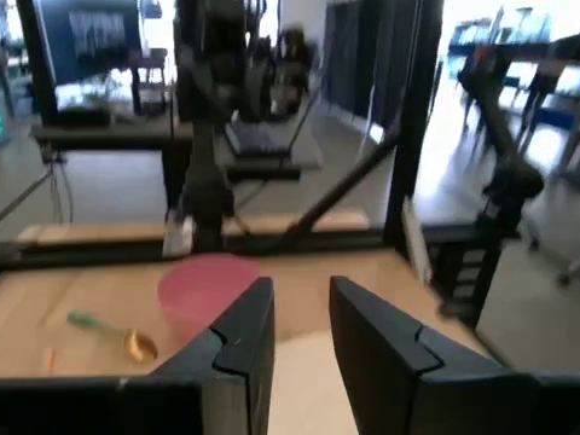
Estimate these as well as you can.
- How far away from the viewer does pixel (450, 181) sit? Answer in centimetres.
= 348.1
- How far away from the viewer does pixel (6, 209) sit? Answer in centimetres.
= 283.7
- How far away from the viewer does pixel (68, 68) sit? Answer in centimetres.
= 98.5
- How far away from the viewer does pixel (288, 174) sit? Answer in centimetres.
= 108.4
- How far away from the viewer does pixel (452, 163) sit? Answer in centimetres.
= 396.3
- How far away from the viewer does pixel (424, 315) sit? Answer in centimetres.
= 60.5
